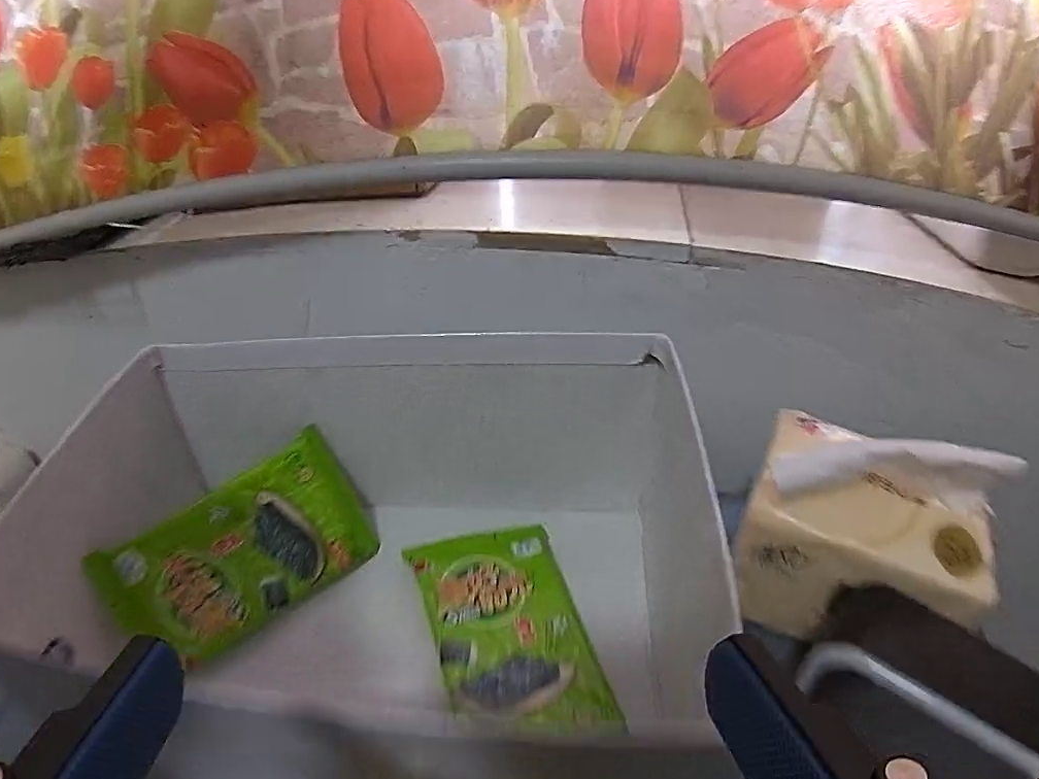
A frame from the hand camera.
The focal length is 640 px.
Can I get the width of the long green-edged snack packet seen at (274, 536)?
7.1 cm
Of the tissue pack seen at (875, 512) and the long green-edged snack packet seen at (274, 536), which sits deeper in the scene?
the long green-edged snack packet
